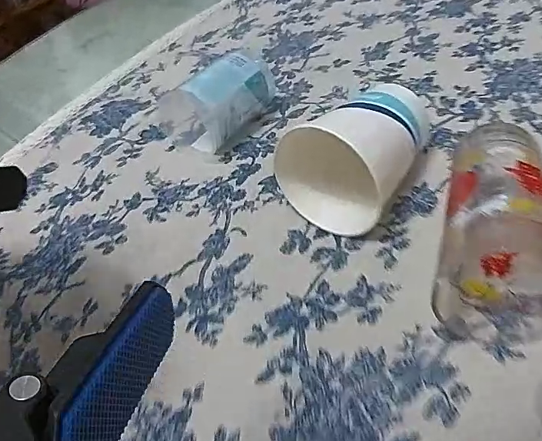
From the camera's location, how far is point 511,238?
0.168 meters

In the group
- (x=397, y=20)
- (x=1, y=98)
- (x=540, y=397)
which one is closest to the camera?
(x=540, y=397)

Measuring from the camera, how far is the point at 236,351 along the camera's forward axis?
0.774ft

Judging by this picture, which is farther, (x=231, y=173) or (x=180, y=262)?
(x=231, y=173)

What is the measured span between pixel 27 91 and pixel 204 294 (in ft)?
1.584

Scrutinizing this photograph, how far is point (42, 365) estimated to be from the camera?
0.252 meters

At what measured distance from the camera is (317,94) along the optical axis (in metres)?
0.390

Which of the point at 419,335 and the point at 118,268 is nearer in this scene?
the point at 419,335

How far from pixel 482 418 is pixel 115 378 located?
15.7 cm

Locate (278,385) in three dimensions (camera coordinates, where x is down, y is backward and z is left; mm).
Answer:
(78, -216, -1)

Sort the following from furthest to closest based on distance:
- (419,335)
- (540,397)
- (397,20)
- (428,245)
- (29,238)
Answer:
(397,20), (29,238), (428,245), (419,335), (540,397)

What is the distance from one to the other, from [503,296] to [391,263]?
63mm

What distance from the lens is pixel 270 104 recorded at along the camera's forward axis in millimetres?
390

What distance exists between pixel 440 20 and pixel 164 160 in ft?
1.055

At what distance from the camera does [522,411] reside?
17.4 cm

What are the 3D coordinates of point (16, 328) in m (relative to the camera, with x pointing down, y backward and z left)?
(0.075, -0.277, 0.171)

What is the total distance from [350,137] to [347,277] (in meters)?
0.075

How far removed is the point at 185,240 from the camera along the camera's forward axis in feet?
0.986

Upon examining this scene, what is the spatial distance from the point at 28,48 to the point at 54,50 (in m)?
0.098

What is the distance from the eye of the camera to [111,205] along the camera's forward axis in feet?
1.128

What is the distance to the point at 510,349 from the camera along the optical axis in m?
0.196

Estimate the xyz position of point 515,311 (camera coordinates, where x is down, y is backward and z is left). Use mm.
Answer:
(48, -207, -117)
